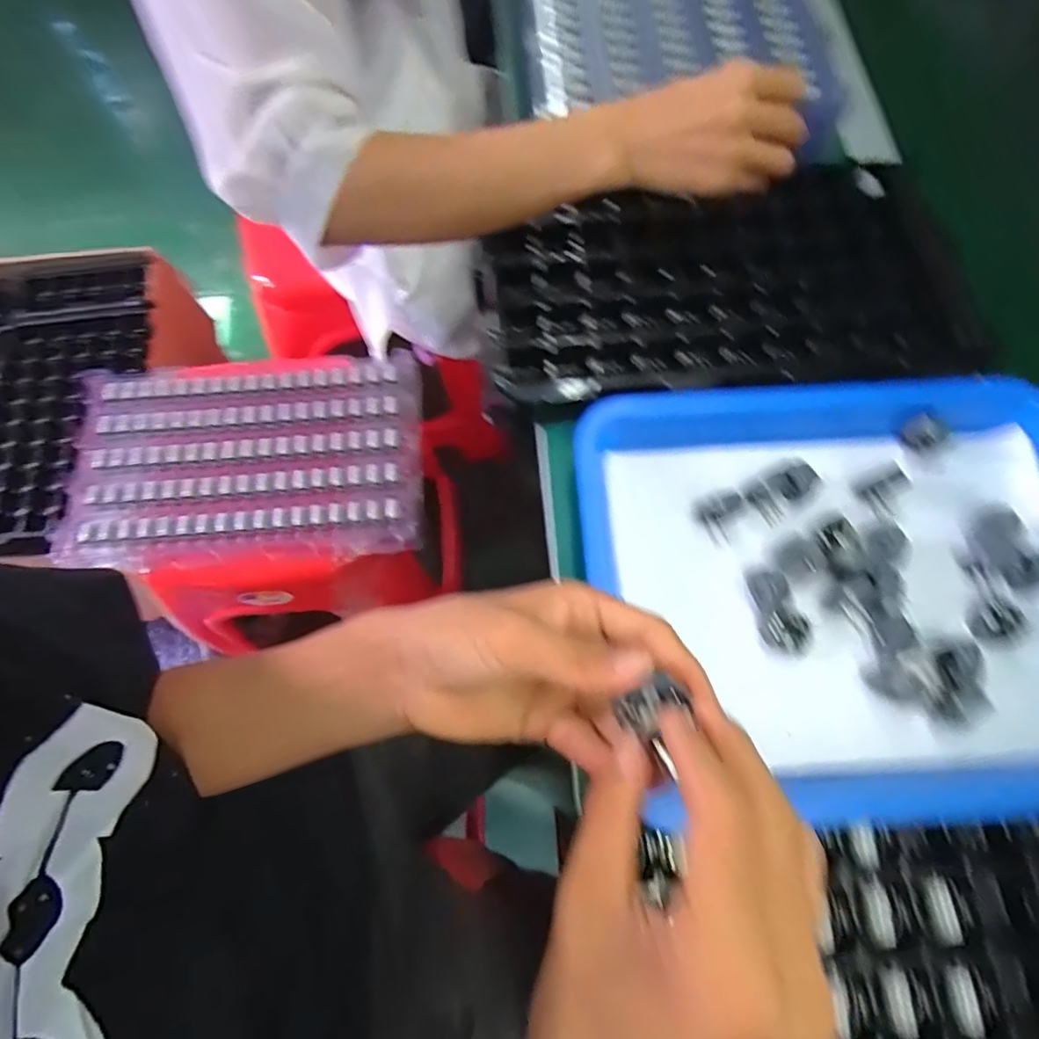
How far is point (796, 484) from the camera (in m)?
0.387
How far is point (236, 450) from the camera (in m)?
0.635
